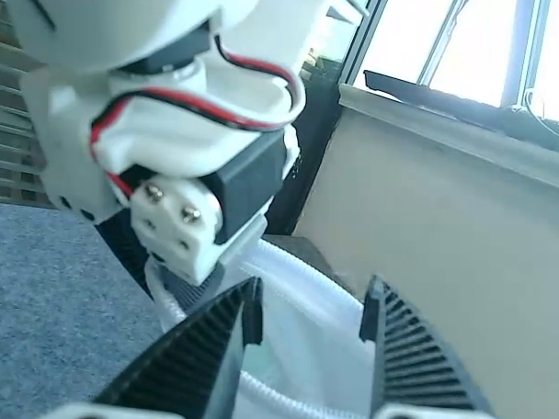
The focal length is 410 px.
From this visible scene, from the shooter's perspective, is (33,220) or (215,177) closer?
(215,177)

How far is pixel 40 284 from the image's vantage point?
0.383 metres

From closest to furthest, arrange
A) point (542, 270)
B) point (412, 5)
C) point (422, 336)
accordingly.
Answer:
point (422, 336) → point (542, 270) → point (412, 5)

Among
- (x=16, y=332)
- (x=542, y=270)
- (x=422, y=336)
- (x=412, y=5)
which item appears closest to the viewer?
(x=422, y=336)

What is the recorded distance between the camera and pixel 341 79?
2.234 ft

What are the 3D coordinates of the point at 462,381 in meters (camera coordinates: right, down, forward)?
(0.037, 0.035, 0.084)

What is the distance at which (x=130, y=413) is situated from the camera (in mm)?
73

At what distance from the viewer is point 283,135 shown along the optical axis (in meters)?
0.123

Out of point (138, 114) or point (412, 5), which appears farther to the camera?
point (412, 5)

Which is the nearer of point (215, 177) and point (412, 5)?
point (215, 177)

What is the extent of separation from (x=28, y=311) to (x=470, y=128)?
18.77 inches

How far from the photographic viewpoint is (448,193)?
0.517 meters

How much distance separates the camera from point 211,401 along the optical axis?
83 millimetres

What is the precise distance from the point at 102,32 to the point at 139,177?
3.8 centimetres

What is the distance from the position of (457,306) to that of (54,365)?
16.43 inches

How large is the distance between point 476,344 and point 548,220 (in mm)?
159

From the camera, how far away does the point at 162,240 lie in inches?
4.45

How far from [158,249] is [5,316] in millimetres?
290

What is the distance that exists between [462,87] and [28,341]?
0.776 meters

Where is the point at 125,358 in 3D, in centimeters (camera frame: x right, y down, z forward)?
(-12.3, 12.0, 33.8)

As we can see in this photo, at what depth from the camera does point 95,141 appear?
0.105 metres

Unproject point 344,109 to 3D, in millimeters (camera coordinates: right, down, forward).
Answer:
(109, -168, 696)

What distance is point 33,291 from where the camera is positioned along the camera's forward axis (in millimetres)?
370
